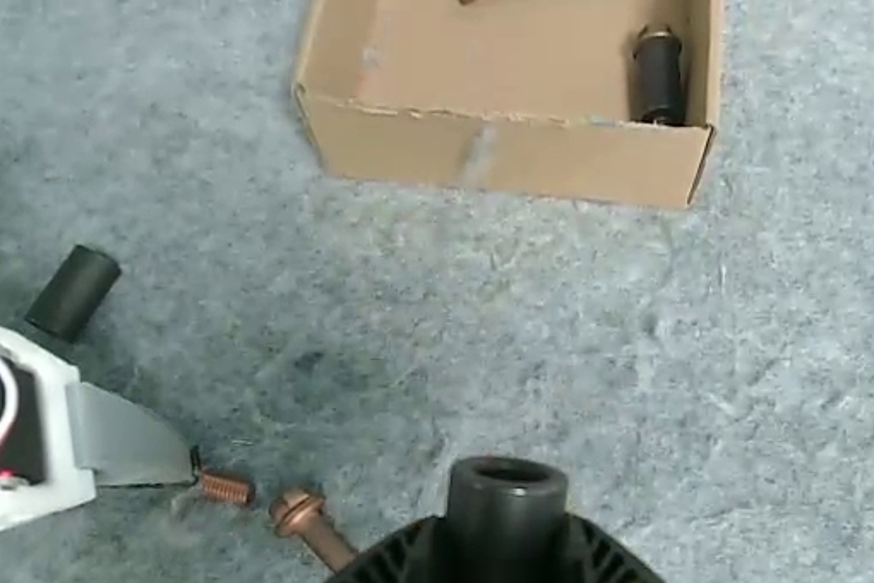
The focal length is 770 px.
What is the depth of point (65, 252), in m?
0.307
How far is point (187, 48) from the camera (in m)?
0.341
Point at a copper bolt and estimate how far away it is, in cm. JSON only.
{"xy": [299, 515], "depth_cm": 26.1}
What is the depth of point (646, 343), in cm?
29.5
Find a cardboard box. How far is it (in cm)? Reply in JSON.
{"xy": [499, 93], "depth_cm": 33.1}
